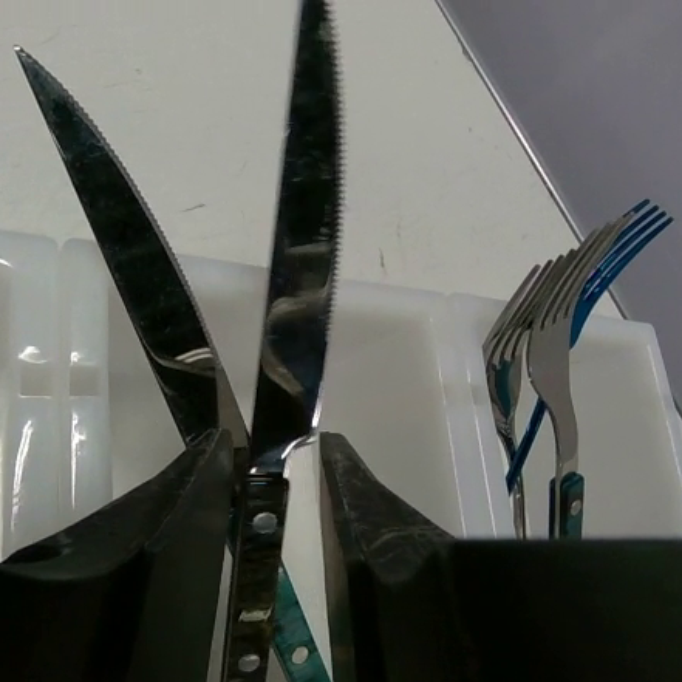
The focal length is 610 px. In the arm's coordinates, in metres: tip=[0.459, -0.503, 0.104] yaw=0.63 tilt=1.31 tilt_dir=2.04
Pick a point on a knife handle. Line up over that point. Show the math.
Knife handle: at (266, 494)
Going straight down, the gripper lands at: (272, 445)
Error right in the picture ≈ -0.004 m
Error up in the picture ≈ -0.013 m
Picture right, in the arm's axes = (cos(yaw), sin(yaw)) = (cos(0.63), sin(0.63)) = (0.808, 0.589)
Picture up, in the arm's axes = (-sin(yaw), cos(yaw)) = (-0.589, 0.808)
Move = error right * picture right + error up * picture up = -0.004 * (0.808, 0.589) + (-0.013) * (-0.589, 0.808) = (0.004, -0.013) m
Target = tip + move = (0.459, -0.503) + (0.004, -0.013) = (0.463, -0.516) m
Length of the move = sqrt(0.004^2 + (-0.013)^2) = 0.014 m
Lined up before the move (within 0.02 m)? 0.014 < 0.02, so yes
